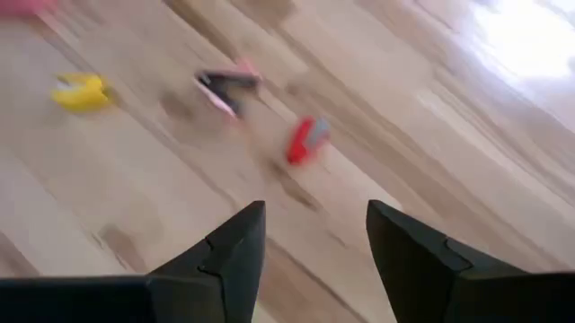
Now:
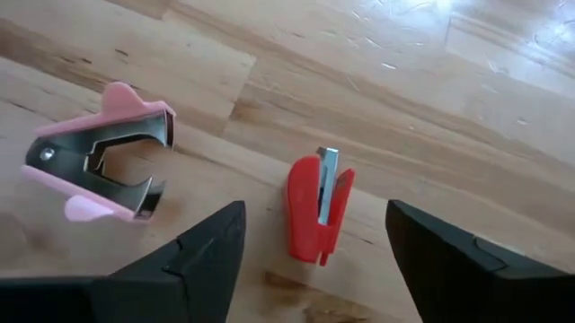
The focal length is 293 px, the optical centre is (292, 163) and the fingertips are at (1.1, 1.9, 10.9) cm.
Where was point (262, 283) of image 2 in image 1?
[269, 166]
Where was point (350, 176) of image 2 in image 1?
[328, 136]
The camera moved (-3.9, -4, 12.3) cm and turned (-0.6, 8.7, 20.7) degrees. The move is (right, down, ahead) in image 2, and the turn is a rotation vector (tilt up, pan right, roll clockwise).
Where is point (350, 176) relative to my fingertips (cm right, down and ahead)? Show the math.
In image 1: (328, 136)
Lens distortion: small
With the camera's turn undone = (328, 136) rotated by (0.6, -8.7, -20.7) degrees = (272, 130)
Disparity in x = 272 - 350 = -78 px
Pixels from centre = 272 - 292 = -20 px
Depth = (focal length × move right - pixels from centre × move ahead) / disparity = (293 × (-3.9) - (-20) × 12.3) / (-78) = (-1142.7 - (-246)) / (-78) = -896.7 / (-78) = 11.5 cm
Right of the camera = (x - centre x) × depth / focal length = (350 - 292) × 11.5 / 293 = 2.3 cm
Down from the camera = (y - centre y) × depth / focal length = (176 - 163) × 11.5 / 293 = 0.5 cm
From the fingertips = (right, down, depth) - fingertips = (2.3, 0.5, 11.5) - (1.1, 1.9, 10.9) = (1.2, -1.4, 0.6) cm
Between the fingers? maybe
